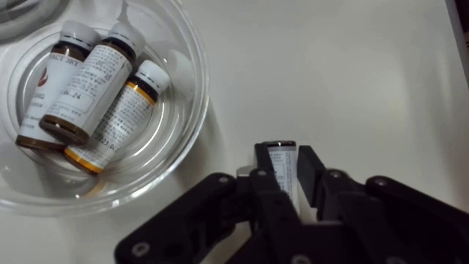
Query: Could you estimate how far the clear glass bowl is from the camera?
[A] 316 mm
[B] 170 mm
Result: [B]
